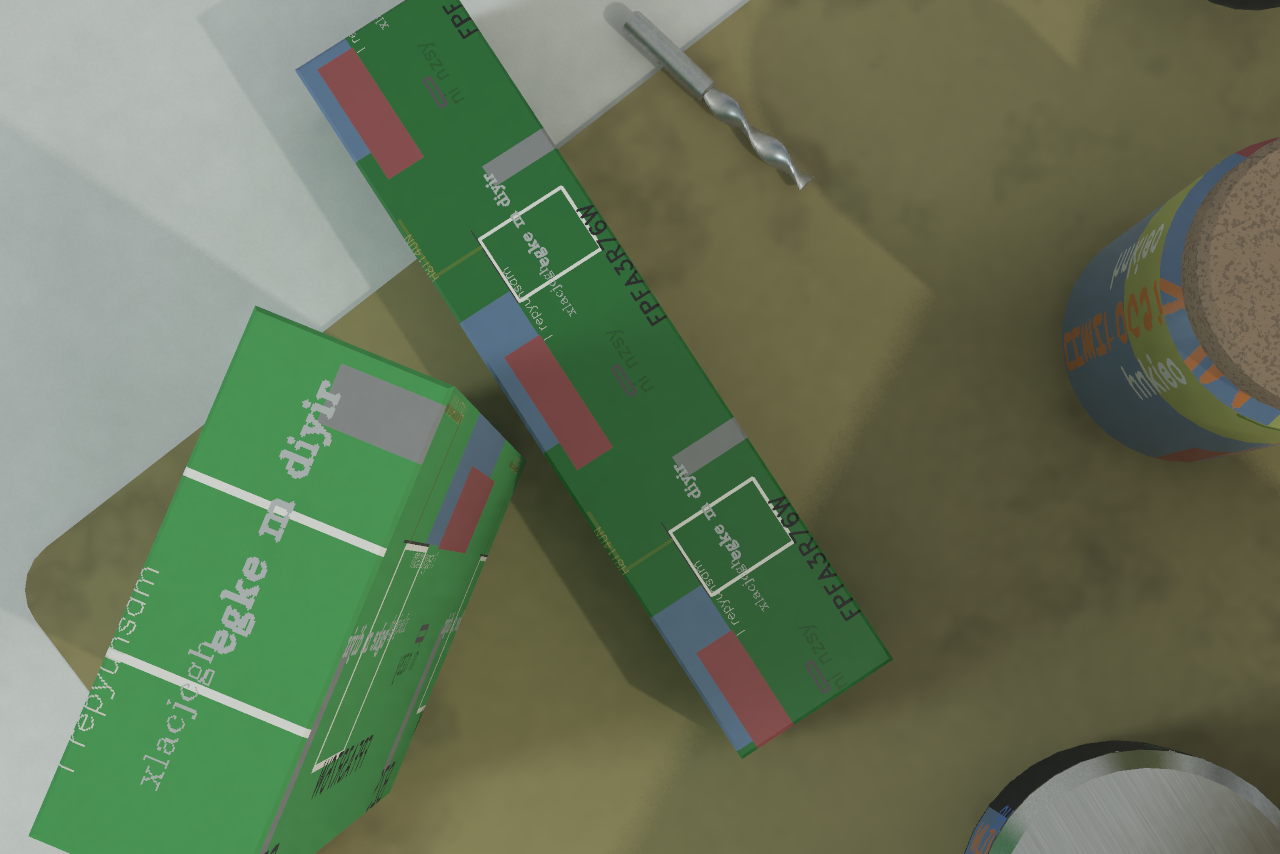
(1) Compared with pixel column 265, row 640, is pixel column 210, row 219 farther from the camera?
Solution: Yes
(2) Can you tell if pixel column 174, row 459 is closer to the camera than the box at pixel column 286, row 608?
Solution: No
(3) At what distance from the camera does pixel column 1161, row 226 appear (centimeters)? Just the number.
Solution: 40.4
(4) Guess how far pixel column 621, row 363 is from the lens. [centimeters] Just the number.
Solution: 45.6
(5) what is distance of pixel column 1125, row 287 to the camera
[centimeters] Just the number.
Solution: 42.3
